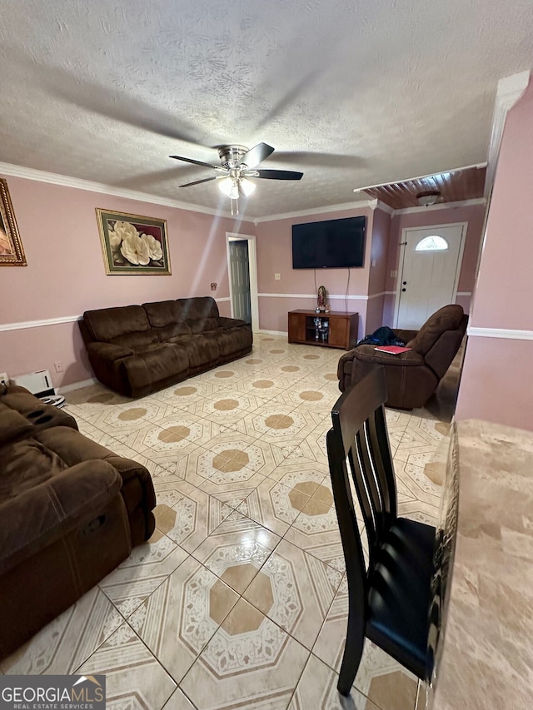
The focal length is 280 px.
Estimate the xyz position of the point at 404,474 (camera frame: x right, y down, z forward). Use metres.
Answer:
(0.91, 0.79, 1.88)

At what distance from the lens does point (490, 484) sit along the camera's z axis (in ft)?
2.60

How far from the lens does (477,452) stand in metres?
0.92

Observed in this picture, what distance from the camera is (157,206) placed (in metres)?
3.96

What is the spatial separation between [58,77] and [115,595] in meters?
2.60

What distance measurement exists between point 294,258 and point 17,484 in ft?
16.2

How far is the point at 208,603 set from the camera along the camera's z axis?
119cm

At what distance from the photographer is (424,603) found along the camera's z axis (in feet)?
2.57

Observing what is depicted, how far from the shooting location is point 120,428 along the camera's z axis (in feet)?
8.25

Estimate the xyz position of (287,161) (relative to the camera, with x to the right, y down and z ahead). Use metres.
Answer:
(0.21, -1.88, 2.75)

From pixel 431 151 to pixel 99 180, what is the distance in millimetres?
3435

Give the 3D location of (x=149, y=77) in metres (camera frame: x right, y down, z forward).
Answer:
(-0.64, -1.51, 1.55)

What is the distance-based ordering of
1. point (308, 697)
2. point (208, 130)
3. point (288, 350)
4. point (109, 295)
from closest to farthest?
1. point (308, 697)
2. point (208, 130)
3. point (109, 295)
4. point (288, 350)

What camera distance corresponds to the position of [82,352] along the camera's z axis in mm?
3430

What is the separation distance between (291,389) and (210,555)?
2.05 meters

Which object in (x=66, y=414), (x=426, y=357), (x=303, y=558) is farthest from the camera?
(x=426, y=357)

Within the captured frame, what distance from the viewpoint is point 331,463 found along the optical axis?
2.18 feet

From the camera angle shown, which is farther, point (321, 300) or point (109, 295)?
point (321, 300)

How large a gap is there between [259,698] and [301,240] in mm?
5253

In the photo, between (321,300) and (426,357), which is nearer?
(426,357)

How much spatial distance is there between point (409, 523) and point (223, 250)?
4.88 metres

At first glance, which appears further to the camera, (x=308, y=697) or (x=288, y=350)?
(x=288, y=350)

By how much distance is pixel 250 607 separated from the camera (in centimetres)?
117
